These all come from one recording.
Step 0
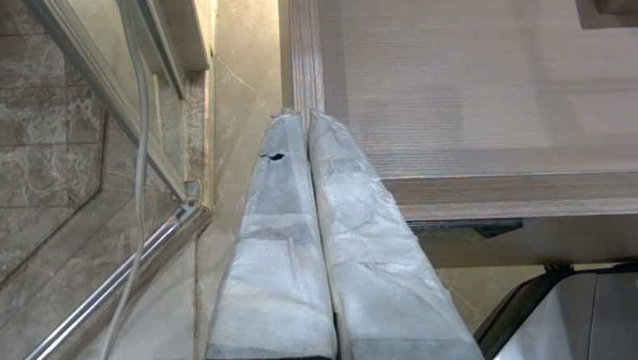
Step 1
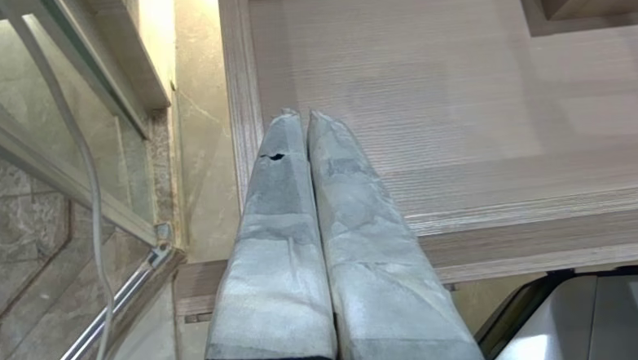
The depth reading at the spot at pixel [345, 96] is 418 millimeters.
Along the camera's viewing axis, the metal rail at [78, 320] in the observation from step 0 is 548 millimeters out.
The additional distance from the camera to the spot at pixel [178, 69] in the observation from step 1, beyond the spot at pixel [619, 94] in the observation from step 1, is 239 millimeters.
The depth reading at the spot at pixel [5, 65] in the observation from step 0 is 636 millimeters.
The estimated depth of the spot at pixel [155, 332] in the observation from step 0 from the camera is 586 millimeters.
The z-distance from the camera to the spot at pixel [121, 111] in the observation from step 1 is 519 millimeters.
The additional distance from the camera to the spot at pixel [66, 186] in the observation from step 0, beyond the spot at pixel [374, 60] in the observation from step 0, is 171 millimeters.
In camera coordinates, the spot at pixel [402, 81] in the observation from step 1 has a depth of 425 millimeters.
